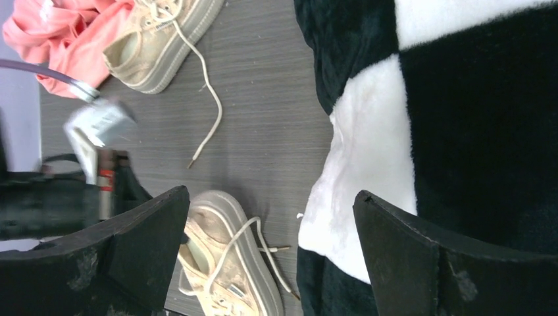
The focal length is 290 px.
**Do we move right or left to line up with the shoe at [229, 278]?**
Left for the shoe at [229, 278].

